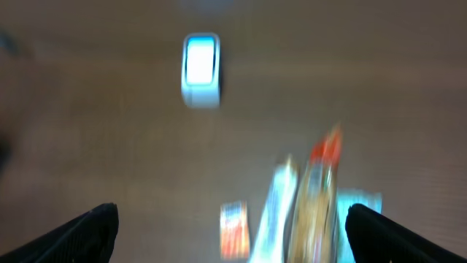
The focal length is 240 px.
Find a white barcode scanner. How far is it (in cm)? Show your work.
Location: (201, 43)
Opposite edges: (182, 70), (219, 70)
Apparent span = 219 - 182 = 37 px
True span ≈ 9.0 cm
Depth = focal length · true span / apparent span = 240 · 9.0 / 37 = 58.4 cm
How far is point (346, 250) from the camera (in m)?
0.38
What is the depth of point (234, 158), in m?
0.52
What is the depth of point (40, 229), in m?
0.50
